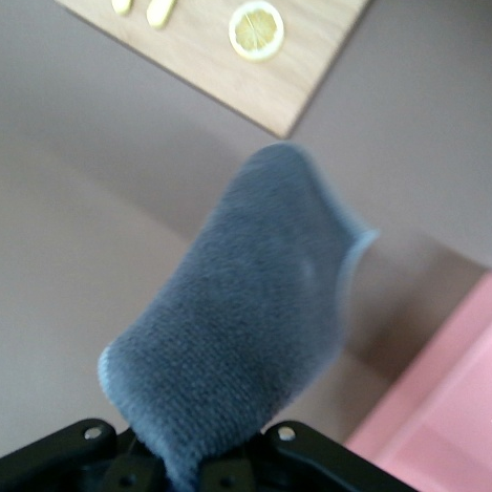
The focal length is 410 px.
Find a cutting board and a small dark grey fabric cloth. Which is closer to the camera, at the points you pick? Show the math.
Cutting board: pixel (272, 90), depth ≈ 45.9 cm
Small dark grey fabric cloth: pixel (241, 328), depth ≈ 12.3 cm
Compare the depths: 12.3 < 45.9
Answer: small dark grey fabric cloth
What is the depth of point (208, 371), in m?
0.11
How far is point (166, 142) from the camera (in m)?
0.51
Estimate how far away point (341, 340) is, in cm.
49.9
